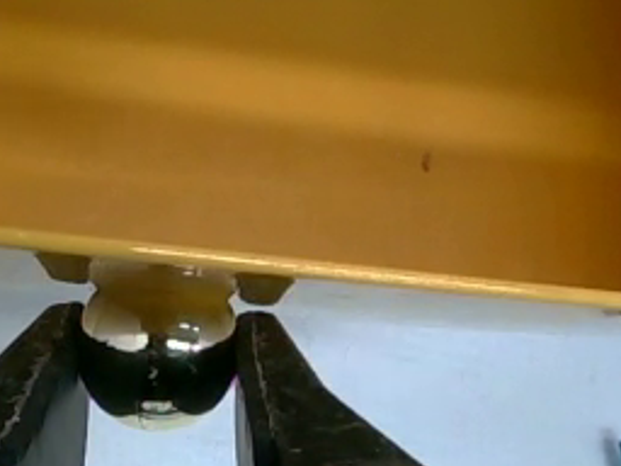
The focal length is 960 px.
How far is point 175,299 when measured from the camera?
0.128 meters

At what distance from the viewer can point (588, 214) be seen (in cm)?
19.7

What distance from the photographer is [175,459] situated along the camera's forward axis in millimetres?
270

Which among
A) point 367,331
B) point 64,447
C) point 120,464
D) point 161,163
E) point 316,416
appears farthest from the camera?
point 367,331

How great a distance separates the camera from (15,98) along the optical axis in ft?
0.533

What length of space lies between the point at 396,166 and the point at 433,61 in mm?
22

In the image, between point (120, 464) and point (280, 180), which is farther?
point (120, 464)

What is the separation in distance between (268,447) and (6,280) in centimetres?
18.2

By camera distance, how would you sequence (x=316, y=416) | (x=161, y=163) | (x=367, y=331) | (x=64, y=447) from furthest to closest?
1. (x=367, y=331)
2. (x=161, y=163)
3. (x=64, y=447)
4. (x=316, y=416)

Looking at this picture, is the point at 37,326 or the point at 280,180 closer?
the point at 37,326

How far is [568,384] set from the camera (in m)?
0.312

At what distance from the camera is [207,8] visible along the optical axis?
6.83 inches

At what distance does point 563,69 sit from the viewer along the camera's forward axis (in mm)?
197

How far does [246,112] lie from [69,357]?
0.066 m

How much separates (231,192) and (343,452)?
0.090 metres

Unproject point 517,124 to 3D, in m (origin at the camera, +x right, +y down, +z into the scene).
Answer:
(0.040, -0.021, 0.194)

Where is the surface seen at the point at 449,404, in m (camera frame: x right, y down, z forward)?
(0.042, 0.052, 0.299)

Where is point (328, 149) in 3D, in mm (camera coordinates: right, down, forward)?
(3, -16, 180)

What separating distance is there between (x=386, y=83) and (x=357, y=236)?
0.030 meters

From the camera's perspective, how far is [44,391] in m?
0.107

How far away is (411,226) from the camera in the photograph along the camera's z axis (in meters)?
0.185

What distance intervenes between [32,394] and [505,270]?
0.366 feet

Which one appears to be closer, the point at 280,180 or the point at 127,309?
the point at 127,309
